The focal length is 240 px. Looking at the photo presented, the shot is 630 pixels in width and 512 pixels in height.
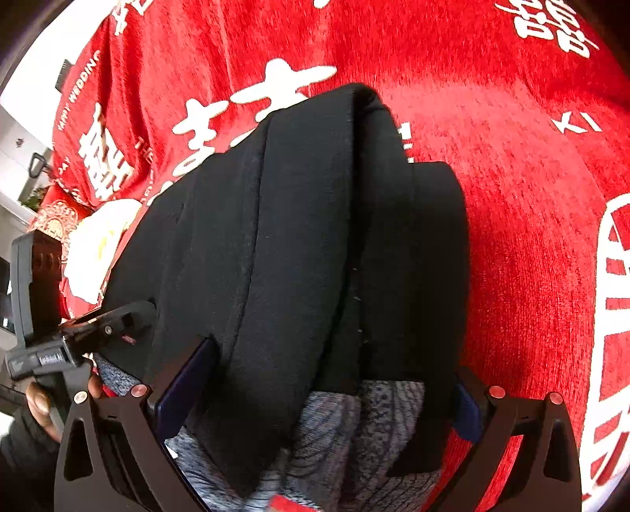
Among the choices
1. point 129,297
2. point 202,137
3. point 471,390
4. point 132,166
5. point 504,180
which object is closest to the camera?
point 471,390

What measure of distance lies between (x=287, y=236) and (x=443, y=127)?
187 millimetres

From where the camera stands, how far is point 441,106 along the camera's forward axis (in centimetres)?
18.7

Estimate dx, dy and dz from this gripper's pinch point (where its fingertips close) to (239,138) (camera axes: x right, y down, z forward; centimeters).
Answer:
(-11.7, -23.0, 18.3)

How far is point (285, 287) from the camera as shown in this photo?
80 millimetres

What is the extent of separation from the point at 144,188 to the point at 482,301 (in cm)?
73.2

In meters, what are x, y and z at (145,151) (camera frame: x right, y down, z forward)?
(-0.443, -0.302, 0.461)

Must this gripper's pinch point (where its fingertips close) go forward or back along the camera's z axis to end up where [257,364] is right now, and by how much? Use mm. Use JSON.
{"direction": "back", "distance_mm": 50}

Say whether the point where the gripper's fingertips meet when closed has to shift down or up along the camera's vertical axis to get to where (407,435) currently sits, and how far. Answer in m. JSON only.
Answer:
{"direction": "down", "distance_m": 0.018}

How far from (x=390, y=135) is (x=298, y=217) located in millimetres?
53

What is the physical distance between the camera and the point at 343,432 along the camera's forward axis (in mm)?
65

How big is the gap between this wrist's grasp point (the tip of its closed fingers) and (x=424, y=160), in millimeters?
142

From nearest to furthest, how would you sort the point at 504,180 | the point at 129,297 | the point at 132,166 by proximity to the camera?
the point at 504,180 < the point at 129,297 < the point at 132,166

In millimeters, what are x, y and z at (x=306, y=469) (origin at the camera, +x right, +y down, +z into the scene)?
(-4, 71, 64)

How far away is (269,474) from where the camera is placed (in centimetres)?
6.8

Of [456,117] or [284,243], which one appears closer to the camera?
[284,243]

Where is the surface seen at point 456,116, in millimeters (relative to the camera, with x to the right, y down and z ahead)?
(133, -144, 171)

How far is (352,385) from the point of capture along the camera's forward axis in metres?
0.07

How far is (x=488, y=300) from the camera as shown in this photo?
3.99 inches

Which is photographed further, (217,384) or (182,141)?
(182,141)

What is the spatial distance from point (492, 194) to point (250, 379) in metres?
0.17

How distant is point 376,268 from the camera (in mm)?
80

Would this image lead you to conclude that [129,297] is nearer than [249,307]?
No

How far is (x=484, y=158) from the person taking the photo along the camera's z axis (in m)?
0.14

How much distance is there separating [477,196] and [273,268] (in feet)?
0.44

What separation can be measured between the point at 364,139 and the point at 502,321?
10.8 cm

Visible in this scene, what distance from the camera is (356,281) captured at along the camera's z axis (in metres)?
0.08
